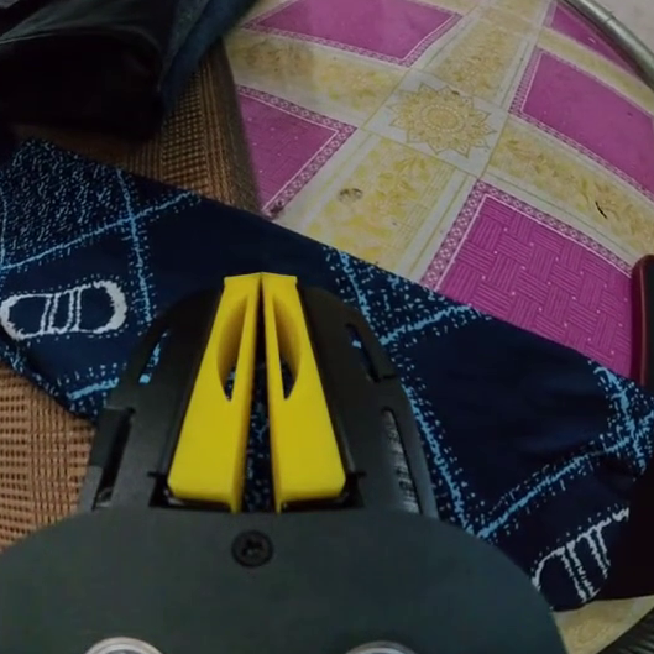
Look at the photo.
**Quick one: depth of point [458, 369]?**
Close to 17.4 cm.

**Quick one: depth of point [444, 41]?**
Close to 27.6 cm.

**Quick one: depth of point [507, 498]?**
Close to 15.3 cm.

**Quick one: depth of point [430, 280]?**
Close to 19.6 cm.

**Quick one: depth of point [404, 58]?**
Close to 26.0 cm.

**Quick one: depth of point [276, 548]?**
Close to 4.8 cm.

